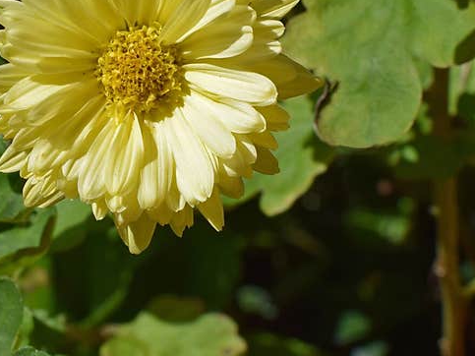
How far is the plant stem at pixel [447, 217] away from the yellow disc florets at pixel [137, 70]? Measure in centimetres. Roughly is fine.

~9 cm

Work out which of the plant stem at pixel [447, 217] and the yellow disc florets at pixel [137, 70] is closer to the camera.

The yellow disc florets

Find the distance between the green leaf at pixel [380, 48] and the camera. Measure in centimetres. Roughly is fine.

~27 cm

